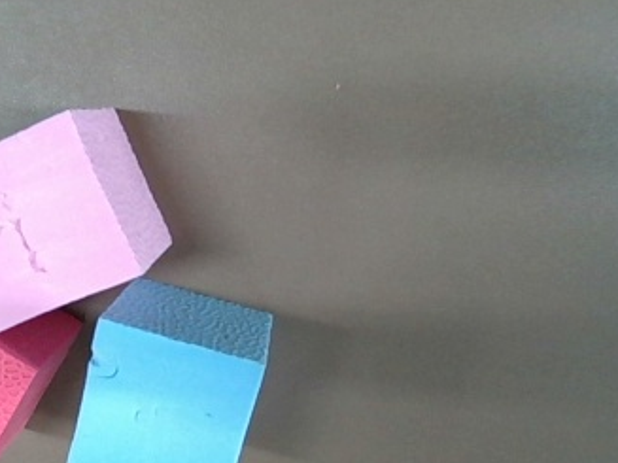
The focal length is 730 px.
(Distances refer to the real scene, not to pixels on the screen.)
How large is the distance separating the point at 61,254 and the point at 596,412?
224mm

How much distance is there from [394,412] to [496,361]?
4.6 cm

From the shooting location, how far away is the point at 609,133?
295 millimetres

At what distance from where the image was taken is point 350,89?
29.0 cm

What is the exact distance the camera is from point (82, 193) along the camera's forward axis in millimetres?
235

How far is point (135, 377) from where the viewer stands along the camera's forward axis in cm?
24.6

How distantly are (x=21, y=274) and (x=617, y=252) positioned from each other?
8.89 inches

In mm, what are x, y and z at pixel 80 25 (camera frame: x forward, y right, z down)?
(283, -90, -82)

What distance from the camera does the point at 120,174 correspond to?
261mm

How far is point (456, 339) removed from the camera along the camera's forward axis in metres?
0.308

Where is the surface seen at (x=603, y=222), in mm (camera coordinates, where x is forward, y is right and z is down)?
(301, 113, -3)

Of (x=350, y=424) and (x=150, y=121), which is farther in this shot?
(x=350, y=424)

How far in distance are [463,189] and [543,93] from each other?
4.6 centimetres

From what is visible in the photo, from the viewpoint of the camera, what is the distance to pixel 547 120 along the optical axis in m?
0.293

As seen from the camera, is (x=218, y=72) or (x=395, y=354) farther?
(x=395, y=354)

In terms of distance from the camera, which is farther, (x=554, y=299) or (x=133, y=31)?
(x=554, y=299)

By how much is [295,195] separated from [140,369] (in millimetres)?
95

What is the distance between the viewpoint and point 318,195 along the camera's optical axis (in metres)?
0.296

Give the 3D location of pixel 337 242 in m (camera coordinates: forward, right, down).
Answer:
(0.300, 0.011, 0.005)

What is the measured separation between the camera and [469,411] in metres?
0.313

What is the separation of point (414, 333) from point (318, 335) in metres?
0.039
